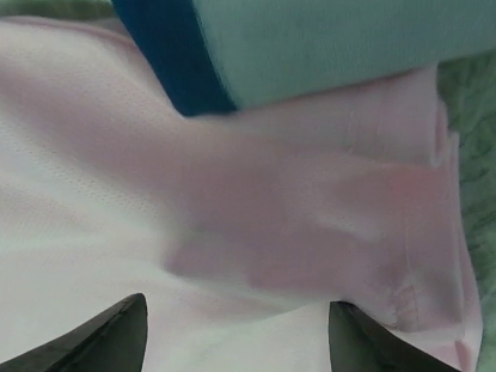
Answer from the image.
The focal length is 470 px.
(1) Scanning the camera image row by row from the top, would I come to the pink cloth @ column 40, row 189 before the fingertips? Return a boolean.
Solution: True.
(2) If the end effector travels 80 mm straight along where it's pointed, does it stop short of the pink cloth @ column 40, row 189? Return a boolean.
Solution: false
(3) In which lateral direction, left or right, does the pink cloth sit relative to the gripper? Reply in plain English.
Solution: I'd say left.
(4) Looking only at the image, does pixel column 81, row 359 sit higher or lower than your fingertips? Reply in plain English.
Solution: Pixel column 81, row 359 is lower in the image.
